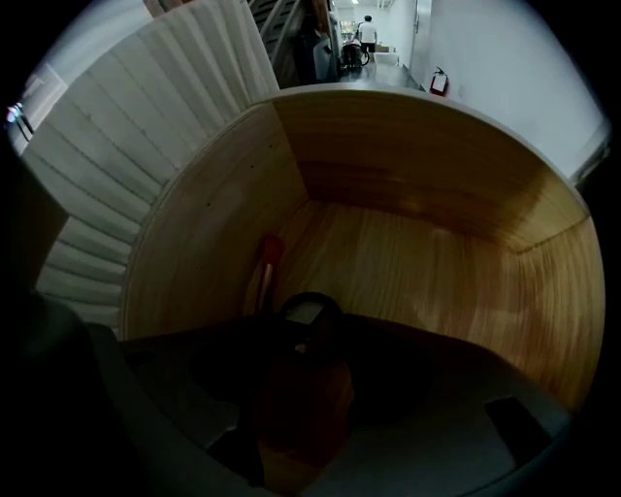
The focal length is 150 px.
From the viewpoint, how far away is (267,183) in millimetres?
103

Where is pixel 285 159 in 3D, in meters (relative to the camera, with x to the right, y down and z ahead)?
(-0.018, -0.064, 0.101)

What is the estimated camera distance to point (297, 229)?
0.14m

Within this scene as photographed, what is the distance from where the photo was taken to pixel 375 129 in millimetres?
64

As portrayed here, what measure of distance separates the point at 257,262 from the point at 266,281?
2.1 cm

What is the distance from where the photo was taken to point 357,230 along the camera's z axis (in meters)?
0.13

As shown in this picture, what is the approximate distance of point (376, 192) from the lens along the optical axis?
11.0 cm

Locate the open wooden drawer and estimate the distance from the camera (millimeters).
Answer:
(417, 176), 80 millimeters

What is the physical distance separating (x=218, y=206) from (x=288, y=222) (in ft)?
0.25

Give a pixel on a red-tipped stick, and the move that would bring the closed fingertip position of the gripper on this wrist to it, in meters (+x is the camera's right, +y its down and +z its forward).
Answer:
(267, 263), offset (-0.031, -0.036, 0.023)

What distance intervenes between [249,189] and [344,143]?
70 millimetres

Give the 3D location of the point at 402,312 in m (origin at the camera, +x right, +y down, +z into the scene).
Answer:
(0.076, 0.055, 0.101)

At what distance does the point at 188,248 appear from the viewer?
0.235 feet

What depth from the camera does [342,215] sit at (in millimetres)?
138

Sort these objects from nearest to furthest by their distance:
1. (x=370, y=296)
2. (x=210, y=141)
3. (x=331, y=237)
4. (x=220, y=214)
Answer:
(x=210, y=141), (x=220, y=214), (x=370, y=296), (x=331, y=237)

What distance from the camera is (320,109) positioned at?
0.06 metres

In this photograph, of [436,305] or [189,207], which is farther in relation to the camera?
[436,305]

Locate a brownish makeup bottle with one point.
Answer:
[296, 389]

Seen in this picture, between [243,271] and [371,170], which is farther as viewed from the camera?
[243,271]

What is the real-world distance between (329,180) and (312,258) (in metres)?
0.07
